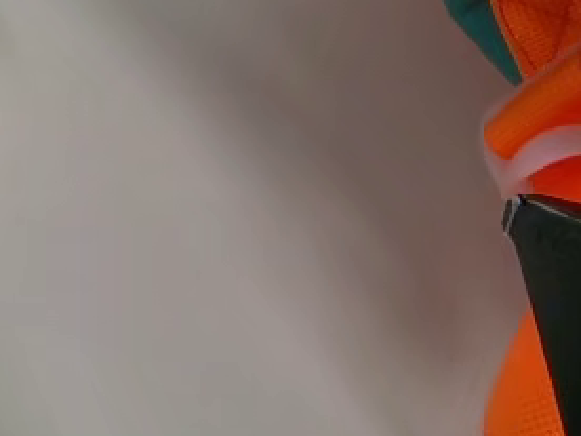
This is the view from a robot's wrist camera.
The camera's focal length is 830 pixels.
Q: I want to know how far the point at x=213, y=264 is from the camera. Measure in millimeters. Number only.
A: 180
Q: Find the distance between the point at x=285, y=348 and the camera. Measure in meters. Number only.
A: 0.17
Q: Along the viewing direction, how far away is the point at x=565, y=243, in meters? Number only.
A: 0.09
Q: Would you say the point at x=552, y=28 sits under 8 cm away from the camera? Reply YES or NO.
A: NO
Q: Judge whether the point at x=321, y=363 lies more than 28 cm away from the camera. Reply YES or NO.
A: NO
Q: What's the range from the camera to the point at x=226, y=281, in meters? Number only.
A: 0.18
